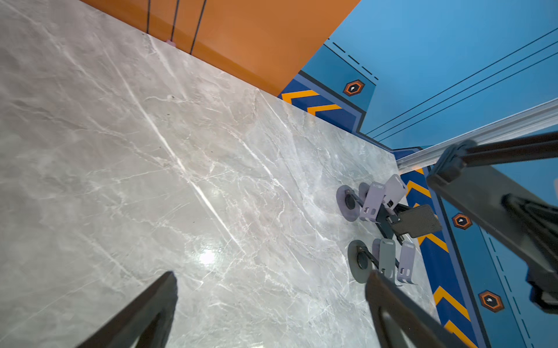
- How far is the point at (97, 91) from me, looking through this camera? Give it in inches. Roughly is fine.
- 10 inches
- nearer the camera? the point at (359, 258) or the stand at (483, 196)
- the stand at (483, 196)
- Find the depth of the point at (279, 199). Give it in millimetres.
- 367 millimetres
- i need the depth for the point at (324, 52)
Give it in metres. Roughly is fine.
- 0.37 metres
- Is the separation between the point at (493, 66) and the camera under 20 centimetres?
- no
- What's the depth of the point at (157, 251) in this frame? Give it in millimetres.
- 238 millimetres
